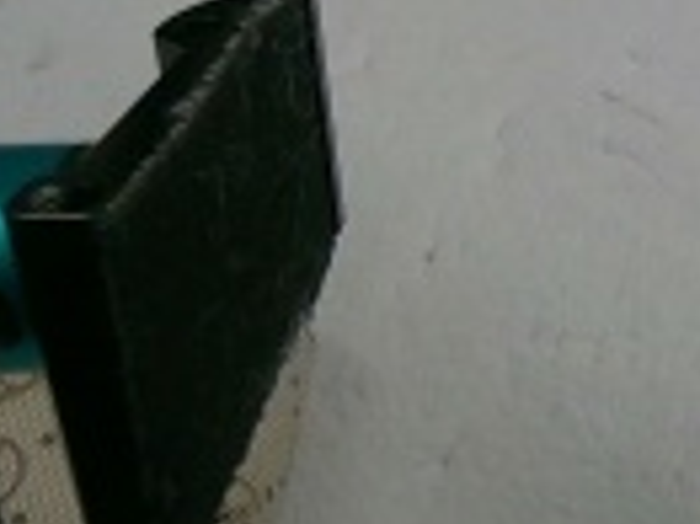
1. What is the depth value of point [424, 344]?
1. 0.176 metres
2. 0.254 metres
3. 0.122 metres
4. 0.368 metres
1. 0.176 metres
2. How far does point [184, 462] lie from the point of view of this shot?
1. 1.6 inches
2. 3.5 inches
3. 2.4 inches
2. 3.5 inches
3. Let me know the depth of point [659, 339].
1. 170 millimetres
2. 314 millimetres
1. 170 millimetres
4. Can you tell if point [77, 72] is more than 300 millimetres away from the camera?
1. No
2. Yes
1. No
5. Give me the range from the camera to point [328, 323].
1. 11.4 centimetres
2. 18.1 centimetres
2. 18.1 centimetres
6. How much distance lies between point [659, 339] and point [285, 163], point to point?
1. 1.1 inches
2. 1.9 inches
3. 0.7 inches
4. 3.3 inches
4. 3.3 inches
